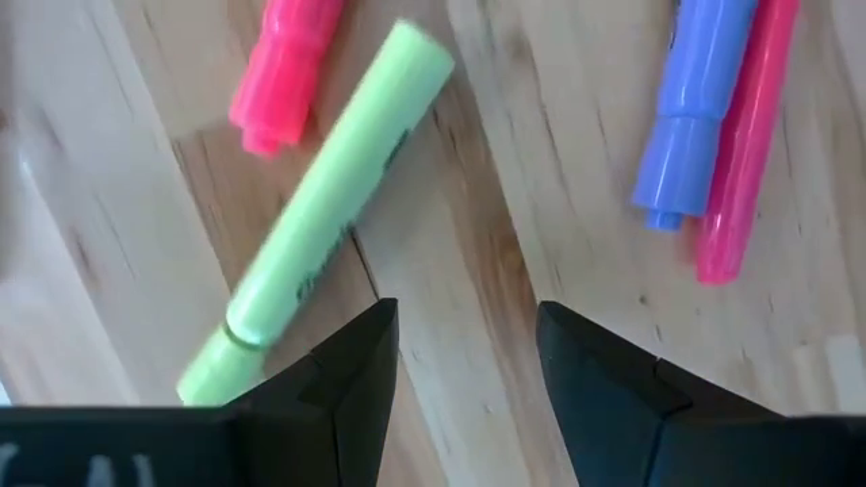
If I tell you to grab whichever is farther right in the image, which do you take, the green marker near [410, 69] or the pink marker near [750, 121]?
Answer:
the pink marker
Using the usual image convention with the origin at the top-left corner, which has a smaller row index: the purple marker near [713, 20] or the pink marker near [750, 121]?
Answer:
the purple marker
Moving a pointer leftward across the image, is the pink marker near [750, 121] reached after the green marker near [410, 69]?
Answer:
no
